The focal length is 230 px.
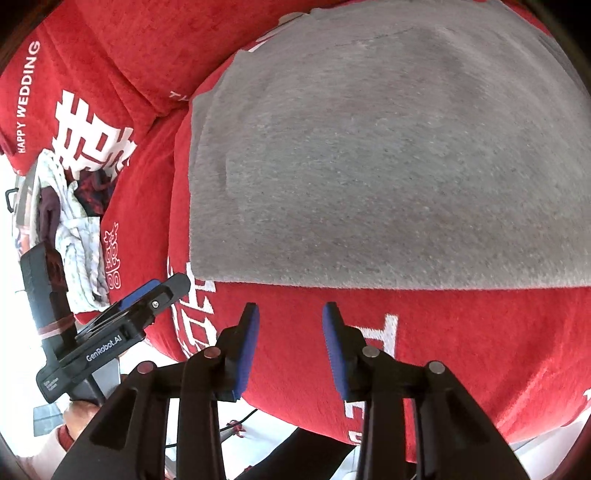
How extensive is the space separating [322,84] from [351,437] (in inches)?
12.04

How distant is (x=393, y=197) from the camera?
12.0cm

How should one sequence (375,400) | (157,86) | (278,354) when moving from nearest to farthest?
1. (375,400)
2. (278,354)
3. (157,86)

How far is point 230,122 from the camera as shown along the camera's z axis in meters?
0.189

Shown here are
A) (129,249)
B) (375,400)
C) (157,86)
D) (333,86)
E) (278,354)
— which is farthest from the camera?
(129,249)

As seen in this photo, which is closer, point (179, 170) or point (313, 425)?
point (313, 425)

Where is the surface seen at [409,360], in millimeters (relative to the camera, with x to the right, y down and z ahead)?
(76, 70, 119)

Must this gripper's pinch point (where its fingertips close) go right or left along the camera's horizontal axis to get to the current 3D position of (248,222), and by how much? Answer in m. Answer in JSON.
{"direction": "left", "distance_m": 0.035}

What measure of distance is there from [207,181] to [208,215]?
0.033m

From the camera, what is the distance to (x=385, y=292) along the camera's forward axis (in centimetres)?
12.9

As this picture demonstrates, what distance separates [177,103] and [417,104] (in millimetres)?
431

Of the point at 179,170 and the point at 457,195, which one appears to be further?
the point at 179,170

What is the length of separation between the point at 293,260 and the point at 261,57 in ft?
0.750

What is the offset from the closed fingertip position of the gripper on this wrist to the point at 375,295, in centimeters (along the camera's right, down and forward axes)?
(5.2, -0.9, 0.4)

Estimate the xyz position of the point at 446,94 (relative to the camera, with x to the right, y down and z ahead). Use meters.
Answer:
(0.098, -0.098, 0.091)

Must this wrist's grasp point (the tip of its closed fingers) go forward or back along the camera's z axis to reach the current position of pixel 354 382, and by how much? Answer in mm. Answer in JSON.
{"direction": "back", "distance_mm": 61}

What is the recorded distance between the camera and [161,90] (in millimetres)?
278

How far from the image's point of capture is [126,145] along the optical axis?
1.359 ft

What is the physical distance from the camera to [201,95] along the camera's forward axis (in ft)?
0.761

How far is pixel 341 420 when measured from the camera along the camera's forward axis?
0.161m

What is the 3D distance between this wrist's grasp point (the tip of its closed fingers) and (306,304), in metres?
0.034

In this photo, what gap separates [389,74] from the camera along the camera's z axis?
0.359ft

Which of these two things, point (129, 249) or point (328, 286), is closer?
point (328, 286)

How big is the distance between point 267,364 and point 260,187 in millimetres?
156

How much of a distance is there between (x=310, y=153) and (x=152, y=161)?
0.379m

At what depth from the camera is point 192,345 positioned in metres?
0.278

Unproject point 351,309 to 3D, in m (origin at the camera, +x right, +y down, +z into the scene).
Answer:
(0.040, 0.038, 0.141)
